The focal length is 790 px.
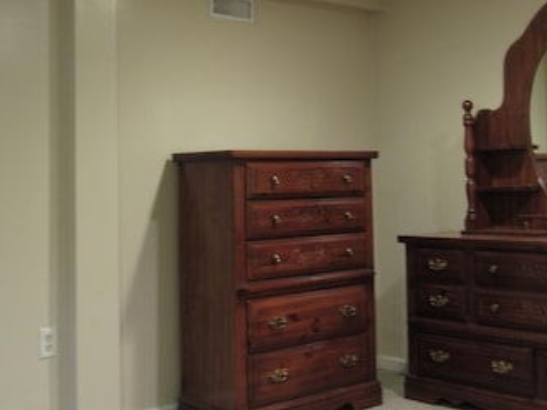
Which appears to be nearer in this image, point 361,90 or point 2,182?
point 2,182

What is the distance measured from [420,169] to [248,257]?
155 centimetres

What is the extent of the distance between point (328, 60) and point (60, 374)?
7.53 feet

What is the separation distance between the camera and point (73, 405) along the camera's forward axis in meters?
3.43

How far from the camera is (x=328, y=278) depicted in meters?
3.80

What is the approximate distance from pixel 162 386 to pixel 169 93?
1391mm

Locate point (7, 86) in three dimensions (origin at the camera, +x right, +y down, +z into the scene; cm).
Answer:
(-111, -50, 329)

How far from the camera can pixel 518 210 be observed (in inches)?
159

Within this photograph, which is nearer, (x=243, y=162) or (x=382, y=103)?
(x=243, y=162)

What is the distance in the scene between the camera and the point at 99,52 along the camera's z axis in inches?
136

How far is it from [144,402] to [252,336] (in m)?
0.65

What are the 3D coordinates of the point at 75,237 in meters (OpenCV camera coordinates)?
(-0.84, 0.13, 3.40)

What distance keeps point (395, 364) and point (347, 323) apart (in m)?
1.02

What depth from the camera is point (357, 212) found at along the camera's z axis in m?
3.91

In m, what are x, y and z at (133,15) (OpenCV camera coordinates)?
(-0.67, -0.90, 3.69)

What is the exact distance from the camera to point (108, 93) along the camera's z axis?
3.49 metres

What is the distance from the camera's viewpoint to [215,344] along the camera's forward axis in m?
3.61

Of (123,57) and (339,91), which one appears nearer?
(123,57)

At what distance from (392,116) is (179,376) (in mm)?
2008

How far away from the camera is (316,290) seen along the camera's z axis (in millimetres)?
3753

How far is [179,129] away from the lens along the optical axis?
12.8 ft
